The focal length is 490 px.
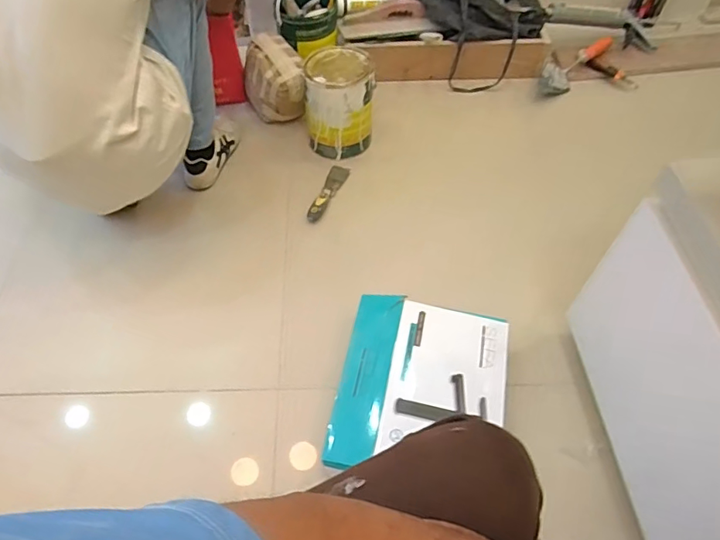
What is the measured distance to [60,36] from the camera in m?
0.666

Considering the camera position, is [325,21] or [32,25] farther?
[325,21]

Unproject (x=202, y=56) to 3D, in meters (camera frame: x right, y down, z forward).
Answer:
(-0.321, -0.434, 0.976)

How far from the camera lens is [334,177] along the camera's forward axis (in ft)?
3.870

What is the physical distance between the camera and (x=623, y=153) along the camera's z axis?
1.269 meters

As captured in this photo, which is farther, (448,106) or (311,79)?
(448,106)

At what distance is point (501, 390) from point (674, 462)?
228 millimetres

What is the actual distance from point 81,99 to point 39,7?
126 millimetres

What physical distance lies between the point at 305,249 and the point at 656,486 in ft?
2.294

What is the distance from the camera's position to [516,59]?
1.322m

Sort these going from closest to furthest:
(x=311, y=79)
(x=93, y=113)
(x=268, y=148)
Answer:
(x=93, y=113), (x=311, y=79), (x=268, y=148)

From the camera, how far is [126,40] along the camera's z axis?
71.5 centimetres

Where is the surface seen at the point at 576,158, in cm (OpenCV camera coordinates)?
(56.3, -29.3, 134.6)

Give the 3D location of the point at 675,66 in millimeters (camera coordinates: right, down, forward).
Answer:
(824, -536, 1374)

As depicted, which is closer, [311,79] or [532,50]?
[311,79]

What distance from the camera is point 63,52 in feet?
2.217

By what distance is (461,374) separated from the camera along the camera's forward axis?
0.801 metres

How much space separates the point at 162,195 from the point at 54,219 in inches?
9.55

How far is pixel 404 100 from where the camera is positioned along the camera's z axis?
54.96 inches

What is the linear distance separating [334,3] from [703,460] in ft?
4.132

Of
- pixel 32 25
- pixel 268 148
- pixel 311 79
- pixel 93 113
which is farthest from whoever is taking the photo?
pixel 268 148

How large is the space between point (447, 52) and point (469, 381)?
0.904 metres

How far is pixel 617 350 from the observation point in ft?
2.505
